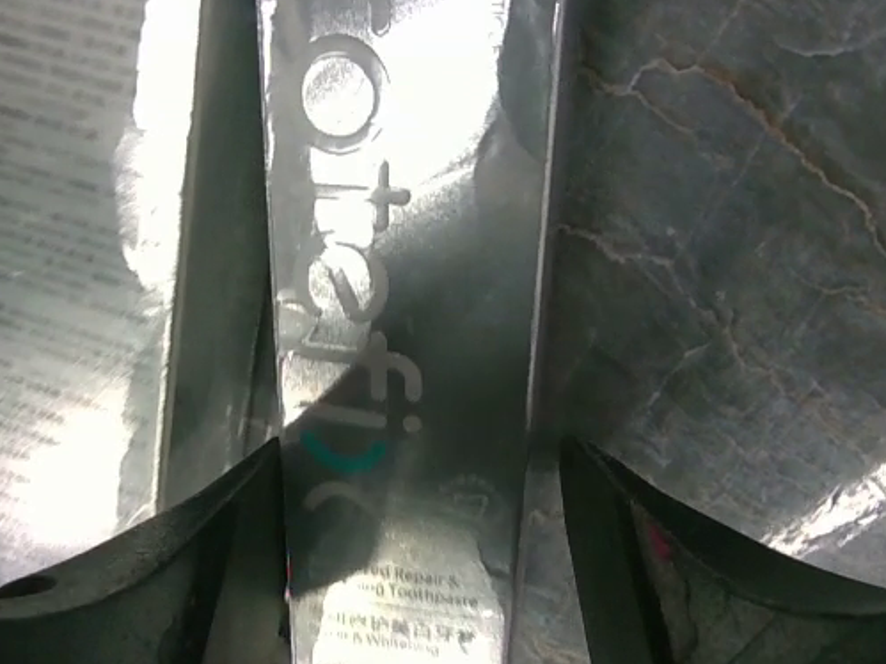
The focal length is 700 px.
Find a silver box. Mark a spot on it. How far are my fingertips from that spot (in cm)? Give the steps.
Where the fingertips would meet: pixel (429, 453), depth ≈ 14.9 cm
Silver box: pixel (412, 43), depth ≈ 10.0 cm
Forward = object depth - fingertip depth = 10.0 - 14.9 = -4.9 cm
Right of the fingertips ≈ -0.2 cm
Down from the fingertips ≈ -6.6 cm
Straight-line distance = √(forward² + right² + down²) = √((-4.9)² + (-0.2)² + (-6.6)²) = 8.2 cm
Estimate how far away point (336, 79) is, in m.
0.103
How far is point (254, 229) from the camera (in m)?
0.140
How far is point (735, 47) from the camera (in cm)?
12.1
